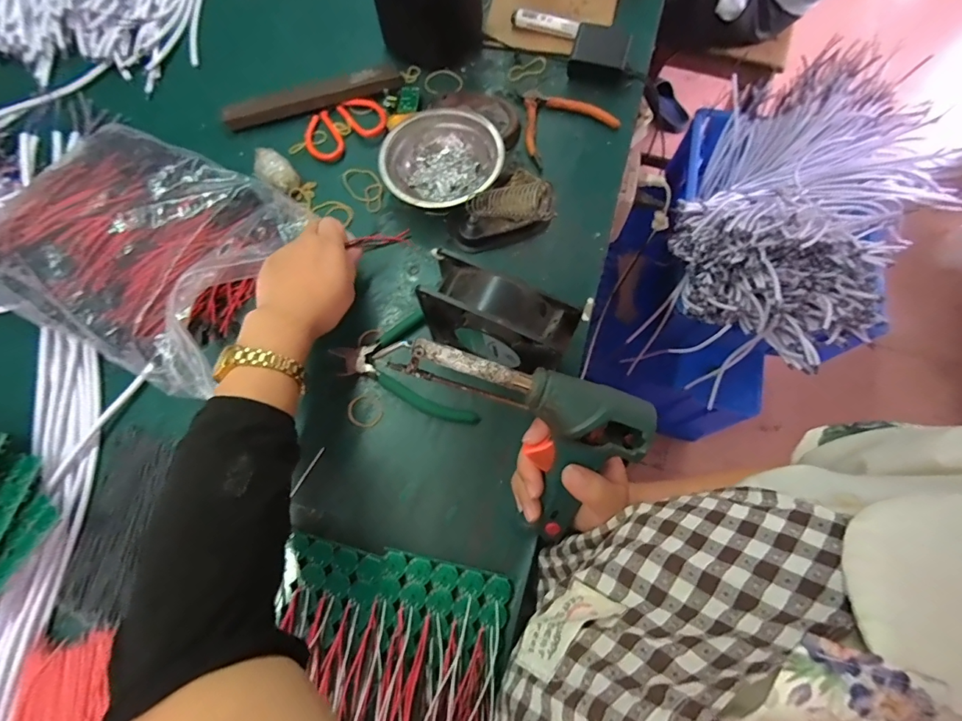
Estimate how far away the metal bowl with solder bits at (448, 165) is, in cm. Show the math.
Opposite edges: (377, 158), (505, 157)
True size across the line of sight ≈ 13.8 cm
Size in pixels = √((505 - 377)² + (158 - 157)²) = 128 px
Focal length ≈ 440 px
Depth = focal length · true size / size in pixels = 440 · 13.8 / 128 = 47.4 cm
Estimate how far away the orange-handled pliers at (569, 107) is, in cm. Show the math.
Opposite edges: (524, 129), (619, 128)
True size across the line of sight ≈ 11.1 cm
Size in pixels = √((619 - 524)² + (129 - 128)²) = 95 px
Depth = focal length · true size / size in pixels = 440 · 11.1 / 95 = 51.4 cm
